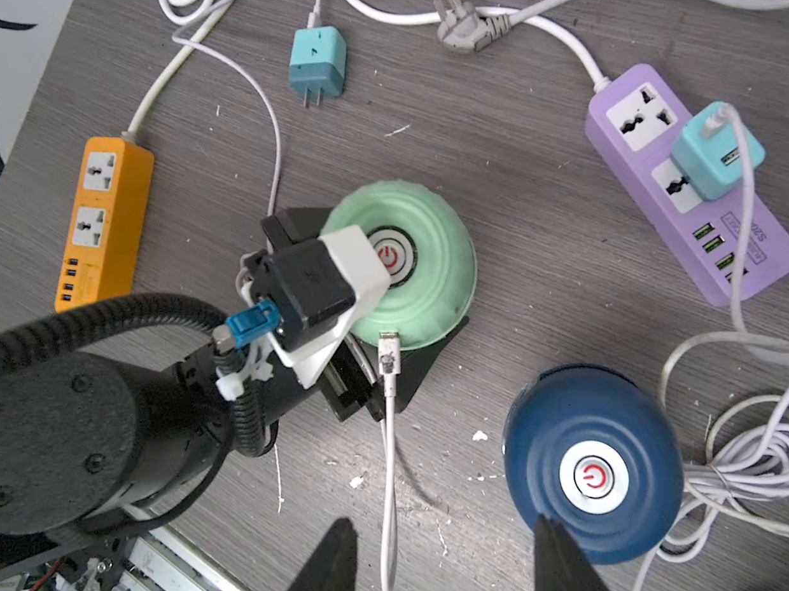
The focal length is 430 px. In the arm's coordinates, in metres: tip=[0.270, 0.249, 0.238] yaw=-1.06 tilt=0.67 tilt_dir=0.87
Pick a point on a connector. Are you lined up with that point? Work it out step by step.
Connector: at (387, 349)
Spot straight below the gripper: (518, 447)
Error right in the picture: about -0.064 m
Error up in the picture: about 0.043 m
Picture right, in the arm's axes = (cos(yaw), sin(yaw)) = (cos(-1.06), sin(-1.06)) = (0.489, -0.872)
Picture up, in the arm's axes = (-sin(yaw), cos(yaw)) = (0.872, 0.489)
Move = error right * picture right + error up * picture up = -0.064 * (0.489, -0.872) + 0.043 * (0.872, 0.489) = (0.006, 0.077) m
Goal = tip + move = (0.270, 0.249) + (0.006, 0.077) = (0.276, 0.326) m
Distance to move = sqrt(0.006^2 + 0.077^2) = 0.077 m
Lined up (within 0.02 m)? 0.077 >= 0.02, so no
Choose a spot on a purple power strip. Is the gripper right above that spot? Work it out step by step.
Purple power strip: at (657, 187)
Spot straight below the gripper: (518, 447)
Error right in the picture: about 0.083 m
Error up in the picture: about 0.144 m
Picture right, in the arm's axes = (cos(yaw), sin(yaw)) = (cos(-1.06), sin(-1.06)) = (0.489, -0.872)
Picture up, in the arm's axes = (-sin(yaw), cos(yaw)) = (0.872, 0.489)
Move = error right * picture right + error up * picture up = 0.083 * (0.489, -0.872) + 0.144 * (0.872, 0.489) = (0.166, -0.002) m
Goal = tip + move = (0.270, 0.249) + (0.166, -0.002) = (0.436, 0.247) m
Distance to move = sqrt(0.166^2 + (-0.002)^2) = 0.166 m
Lined up (within 0.02 m)? 0.166 >= 0.02, so no
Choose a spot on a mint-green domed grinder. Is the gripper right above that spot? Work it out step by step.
Mint-green domed grinder: at (432, 254)
Spot straight below the gripper: (518, 447)
Error right in the picture: about -0.041 m
Error up in the picture: about 0.087 m
Picture right, in the arm's axes = (cos(yaw), sin(yaw)) = (cos(-1.06), sin(-1.06)) = (0.489, -0.872)
Picture up, in the arm's axes = (-sin(yaw), cos(yaw)) = (0.872, 0.489)
Move = error right * picture right + error up * picture up = -0.041 * (0.489, -0.872) + 0.087 * (0.872, 0.489) = (0.056, 0.078) m
Goal = tip + move = (0.270, 0.249) + (0.056, 0.078) = (0.326, 0.327) m
Distance to move = sqrt(0.056^2 + 0.078^2) = 0.096 m
Lined up (within 0.02 m)? 0.096 >= 0.02, so no
